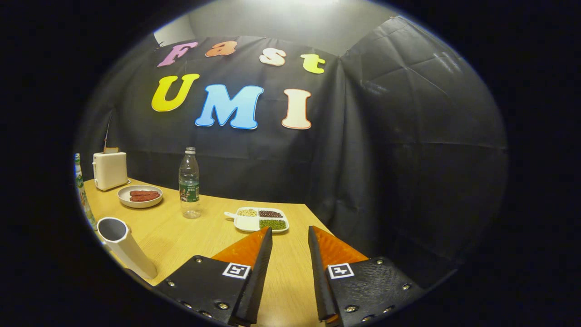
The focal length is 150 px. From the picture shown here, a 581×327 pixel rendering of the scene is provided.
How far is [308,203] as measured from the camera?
0.837 meters

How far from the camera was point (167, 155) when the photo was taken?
58.5 cm

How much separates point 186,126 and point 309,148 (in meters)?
0.706

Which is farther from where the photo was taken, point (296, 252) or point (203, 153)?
point (203, 153)

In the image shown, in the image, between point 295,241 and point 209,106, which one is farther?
point 209,106

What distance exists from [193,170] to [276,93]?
2.203ft

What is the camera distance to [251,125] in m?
0.731

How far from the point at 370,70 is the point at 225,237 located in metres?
1.065

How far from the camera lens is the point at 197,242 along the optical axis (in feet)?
0.771

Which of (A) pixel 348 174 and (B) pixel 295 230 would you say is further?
(A) pixel 348 174

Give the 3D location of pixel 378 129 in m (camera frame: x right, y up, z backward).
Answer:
(0.396, 0.218, -0.602)

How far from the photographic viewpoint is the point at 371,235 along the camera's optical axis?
1.945 feet

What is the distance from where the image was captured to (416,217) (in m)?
0.403

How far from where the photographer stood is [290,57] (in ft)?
2.468

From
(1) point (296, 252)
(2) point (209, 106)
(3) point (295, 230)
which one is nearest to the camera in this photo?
(1) point (296, 252)

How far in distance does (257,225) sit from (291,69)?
39.69 inches

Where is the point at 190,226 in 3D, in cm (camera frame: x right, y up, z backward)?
(-27.6, -17.3, -29.4)

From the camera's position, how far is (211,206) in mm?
474

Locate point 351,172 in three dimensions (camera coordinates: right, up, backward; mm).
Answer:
(293, -18, -732)

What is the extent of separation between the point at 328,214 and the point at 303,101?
757mm

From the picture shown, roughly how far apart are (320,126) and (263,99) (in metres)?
0.373

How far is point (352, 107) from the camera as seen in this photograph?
0.744m

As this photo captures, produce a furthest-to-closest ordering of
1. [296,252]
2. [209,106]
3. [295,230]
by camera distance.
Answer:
[209,106] > [295,230] > [296,252]
